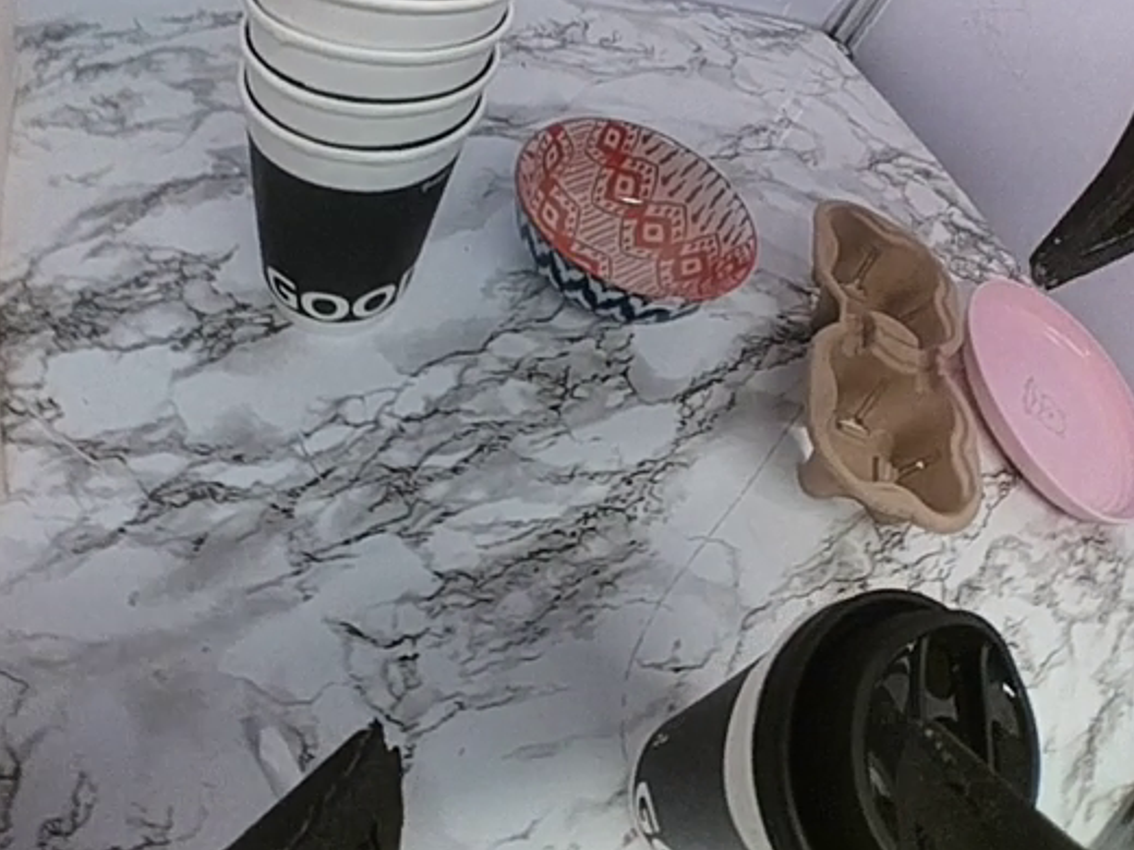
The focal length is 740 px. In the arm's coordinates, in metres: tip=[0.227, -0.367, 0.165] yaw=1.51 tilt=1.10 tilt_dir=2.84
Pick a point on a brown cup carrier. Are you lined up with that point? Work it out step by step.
Brown cup carrier: pixel (893, 423)
Spot straight below the gripper: (452, 805)
Error right in the picture ~ 0.211 m
Error up in the picture ~ 0.192 m
Picture right, in the arm's axes = (cos(yaw), sin(yaw)) = (cos(1.51), sin(1.51)) = (0.061, 0.998)
Picture up, in the arm's axes = (-sin(yaw), cos(yaw)) = (-0.998, 0.061)
Move = error right * picture right + error up * picture up = 0.211 * (0.061, 0.998) + 0.192 * (-0.998, 0.061) = (-0.179, 0.222) m
Goal = tip + move = (0.227, -0.367) + (-0.179, 0.222) = (0.048, -0.145) m
Distance to move = sqrt((-0.179)**2 + 0.222**2) = 0.285 m
Lined up (within 0.02 m)? 0.285 >= 0.02, so no
